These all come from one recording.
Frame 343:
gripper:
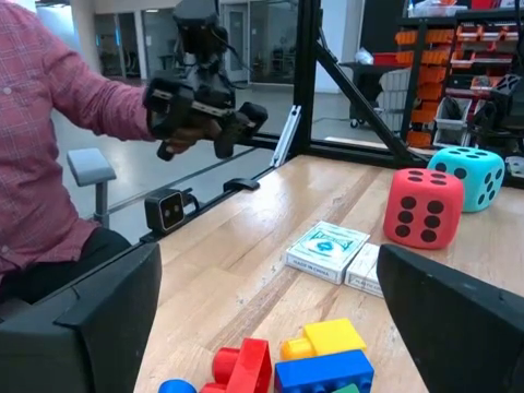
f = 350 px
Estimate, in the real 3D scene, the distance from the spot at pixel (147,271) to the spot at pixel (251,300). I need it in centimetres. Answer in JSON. {"value_cm": 26.6}
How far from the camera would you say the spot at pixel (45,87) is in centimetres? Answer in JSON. {"value_cm": 50.5}
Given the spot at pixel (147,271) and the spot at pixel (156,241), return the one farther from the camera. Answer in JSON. {"value": "spot at pixel (156,241)"}
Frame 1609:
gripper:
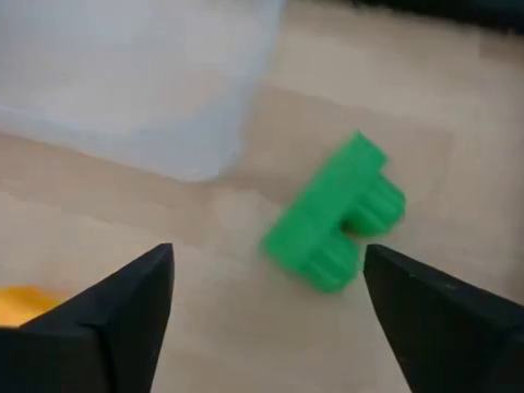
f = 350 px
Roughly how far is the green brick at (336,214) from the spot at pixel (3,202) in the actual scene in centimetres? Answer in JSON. {"value_cm": 18.3}
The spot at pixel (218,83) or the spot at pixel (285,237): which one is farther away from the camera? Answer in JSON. {"value": "spot at pixel (218,83)"}
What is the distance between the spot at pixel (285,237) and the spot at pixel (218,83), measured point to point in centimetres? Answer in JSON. {"value_cm": 9.6}
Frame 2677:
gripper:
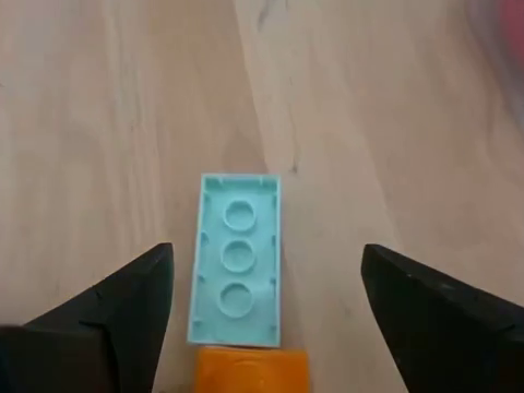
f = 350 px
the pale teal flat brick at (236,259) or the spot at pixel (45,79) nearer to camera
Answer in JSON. {"value": "pale teal flat brick at (236,259)"}
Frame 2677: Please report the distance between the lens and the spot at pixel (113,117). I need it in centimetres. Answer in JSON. {"value_cm": 16.7}
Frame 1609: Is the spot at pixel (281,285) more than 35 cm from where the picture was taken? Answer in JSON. {"value": false}
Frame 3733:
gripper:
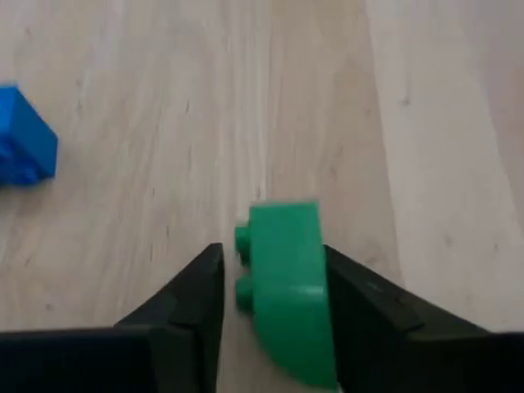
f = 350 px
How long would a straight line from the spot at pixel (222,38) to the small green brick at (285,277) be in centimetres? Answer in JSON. {"value_cm": 12.2}
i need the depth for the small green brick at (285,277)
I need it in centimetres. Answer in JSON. {"value_cm": 9.2}
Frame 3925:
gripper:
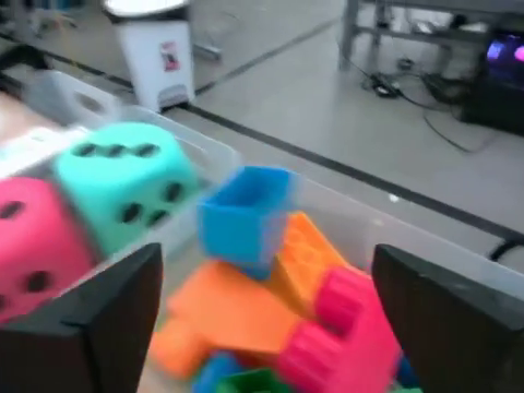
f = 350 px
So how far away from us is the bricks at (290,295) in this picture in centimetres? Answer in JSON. {"value_cm": 17.4}
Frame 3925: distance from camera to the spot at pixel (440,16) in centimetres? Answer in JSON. {"value_cm": 223.6}
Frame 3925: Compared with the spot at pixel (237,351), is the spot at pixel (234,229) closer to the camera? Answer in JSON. {"value": false}
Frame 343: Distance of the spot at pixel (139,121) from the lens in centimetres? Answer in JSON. {"value_cm": 52.1}
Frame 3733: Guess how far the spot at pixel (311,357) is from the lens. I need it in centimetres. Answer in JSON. {"value_cm": 9.1}
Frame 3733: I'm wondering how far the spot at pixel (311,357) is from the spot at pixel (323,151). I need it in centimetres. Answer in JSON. {"value_cm": 7.9}
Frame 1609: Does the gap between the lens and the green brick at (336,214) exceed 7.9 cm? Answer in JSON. {"value": true}
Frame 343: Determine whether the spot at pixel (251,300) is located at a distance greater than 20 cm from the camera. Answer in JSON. {"value": true}
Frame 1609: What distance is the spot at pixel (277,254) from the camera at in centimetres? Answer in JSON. {"value_cm": 17.0}
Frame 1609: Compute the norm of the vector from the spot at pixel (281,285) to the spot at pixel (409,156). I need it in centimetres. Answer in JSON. {"value_cm": 9.6}
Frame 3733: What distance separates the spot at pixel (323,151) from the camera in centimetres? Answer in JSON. {"value_cm": 14.3}
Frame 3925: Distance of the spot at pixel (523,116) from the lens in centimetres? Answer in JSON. {"value_cm": 176.9}
